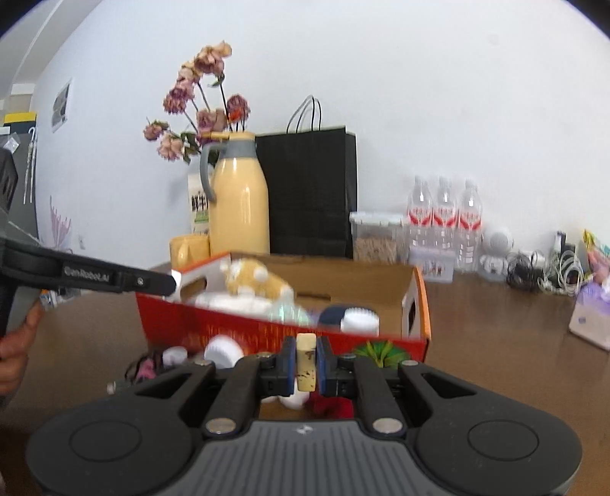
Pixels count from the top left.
Question: Please identify which of the point at x=316, y=173 and the point at x=118, y=154 is nearest the camera.
Answer: the point at x=316, y=173

Question: Camera-to-point at x=236, y=406 range, in mm?
Answer: 66 mm

Question: Checking: how far is the point at x=455, y=139 from my camera right now, in mm?
Answer: 576 mm

Question: Compute the depth of the point at x=285, y=49 in camera coordinates. Report lengths in mm.
Answer: 648 mm

Question: Determine the distance from the point at x=316, y=173 to the point at x=75, y=251. Report lengths in mm.
Answer: 1710 mm

Question: Estimate the distance from the camera to the point at x=333, y=315. Report lengths in mm.
Answer: 350 mm

Question: Give me the range from the camera to the point at x=75, y=251. Report lengths in mm.
Answer: 1397 mm

Question: How long would a straight line from the point at x=285, y=49 to the point at x=333, y=315 be, in mm?
Answer: 790 mm

